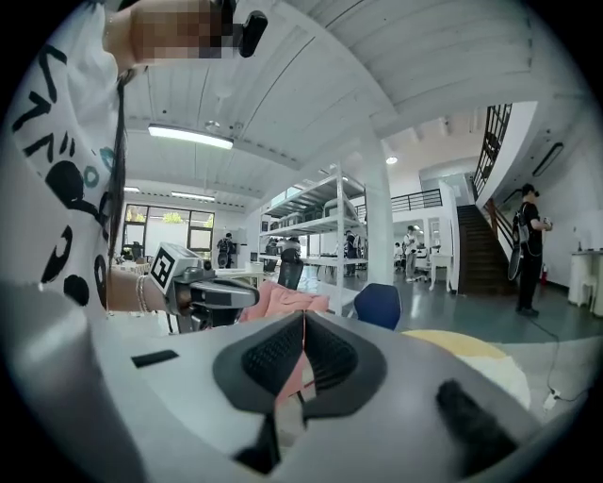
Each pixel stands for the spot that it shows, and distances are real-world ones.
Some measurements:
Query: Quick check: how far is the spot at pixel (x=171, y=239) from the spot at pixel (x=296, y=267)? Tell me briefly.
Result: I'd say 5.50m.
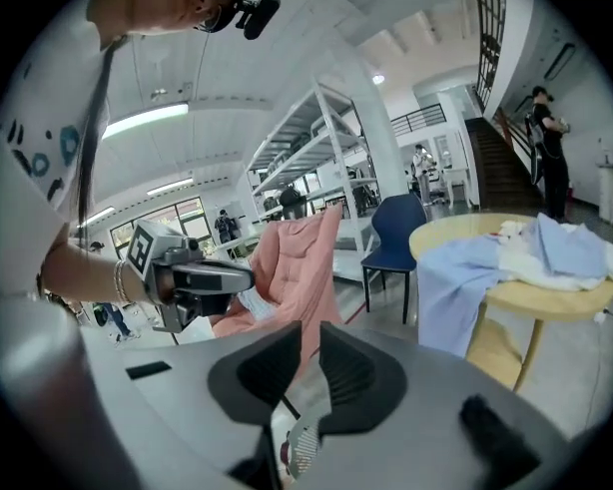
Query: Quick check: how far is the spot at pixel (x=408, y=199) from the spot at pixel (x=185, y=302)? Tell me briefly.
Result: I'd say 1.37m.
